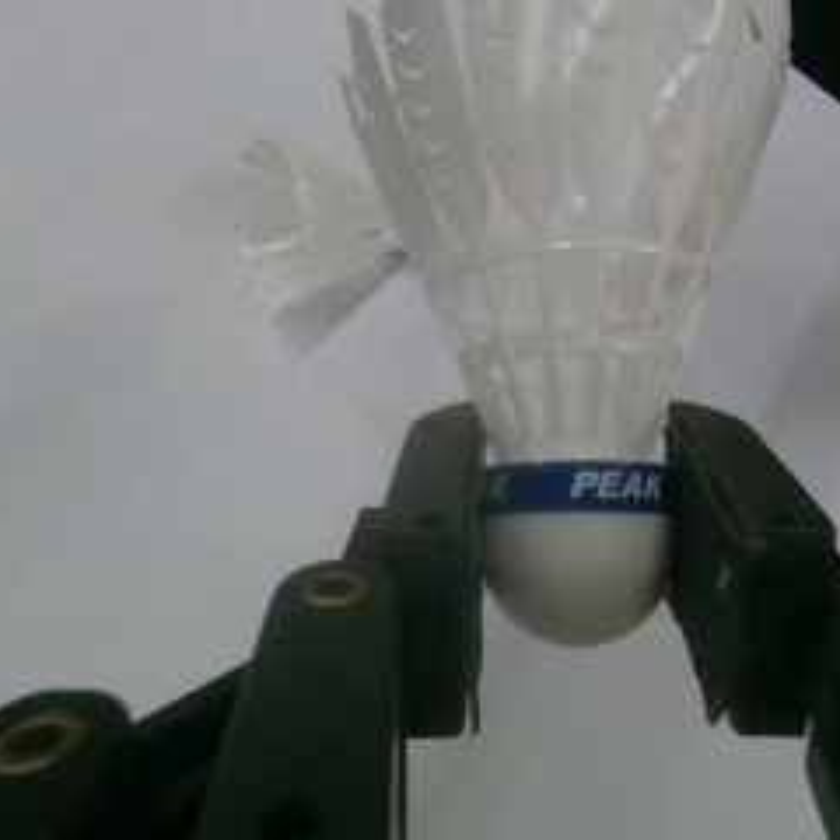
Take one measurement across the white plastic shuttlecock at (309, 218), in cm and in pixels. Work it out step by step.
Physical size ≈ 5.4 cm
Opposite edges: (276, 141), (337, 283)
Size in pixels = √((337 - 276)² + (283 - 141)²) = 155 px
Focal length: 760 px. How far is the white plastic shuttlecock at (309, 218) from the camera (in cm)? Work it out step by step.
Depth = focal length × physical size / size in pixels = 760 × 5.4 / 155 = 26.5 cm
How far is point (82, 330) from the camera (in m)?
0.271
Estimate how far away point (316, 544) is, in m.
0.266
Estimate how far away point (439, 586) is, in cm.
7.5
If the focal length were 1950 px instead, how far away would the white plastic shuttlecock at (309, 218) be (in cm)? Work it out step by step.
Depth = focal length × physical size / size in pixels = 1950 × 5.4 / 155 = 67.9 cm
